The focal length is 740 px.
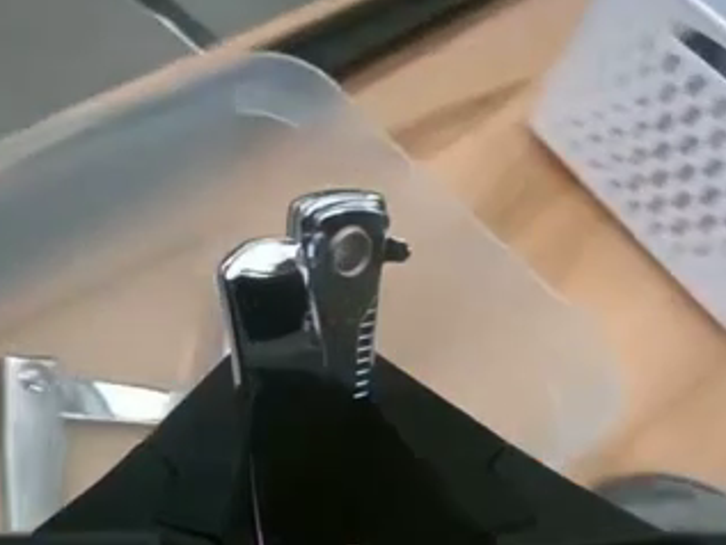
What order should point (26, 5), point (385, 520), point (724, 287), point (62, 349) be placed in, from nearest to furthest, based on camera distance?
1. point (385, 520)
2. point (62, 349)
3. point (724, 287)
4. point (26, 5)

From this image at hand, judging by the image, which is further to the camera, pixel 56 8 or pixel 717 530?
pixel 56 8

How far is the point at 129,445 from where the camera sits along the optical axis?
0.19m

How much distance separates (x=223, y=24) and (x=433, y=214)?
1515 mm

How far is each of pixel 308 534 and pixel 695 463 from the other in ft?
0.63

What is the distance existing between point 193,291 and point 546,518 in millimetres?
174

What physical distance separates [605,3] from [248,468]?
0.25 meters

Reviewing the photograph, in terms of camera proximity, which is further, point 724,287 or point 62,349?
point 724,287

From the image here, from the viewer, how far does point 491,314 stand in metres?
0.26

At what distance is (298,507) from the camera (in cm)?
9.2

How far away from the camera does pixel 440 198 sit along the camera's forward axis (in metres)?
0.29

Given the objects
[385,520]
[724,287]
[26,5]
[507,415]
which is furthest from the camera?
[26,5]

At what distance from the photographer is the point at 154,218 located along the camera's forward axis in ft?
0.77

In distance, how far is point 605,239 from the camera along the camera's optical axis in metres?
0.30

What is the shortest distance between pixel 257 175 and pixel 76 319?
86 mm

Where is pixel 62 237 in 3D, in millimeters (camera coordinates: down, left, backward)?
(-11, 92, -216)

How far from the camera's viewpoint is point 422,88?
12.64 inches

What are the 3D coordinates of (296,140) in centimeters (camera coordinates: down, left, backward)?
(-4.9, 2.6, -27.8)

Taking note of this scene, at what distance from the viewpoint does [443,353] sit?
9.57 inches

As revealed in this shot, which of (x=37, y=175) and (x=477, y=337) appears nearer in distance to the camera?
(x=37, y=175)

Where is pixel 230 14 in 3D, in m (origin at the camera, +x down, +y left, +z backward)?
(-0.598, 0.309, -1.680)

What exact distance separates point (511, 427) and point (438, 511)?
6.81 inches

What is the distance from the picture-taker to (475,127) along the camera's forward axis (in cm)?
31.7
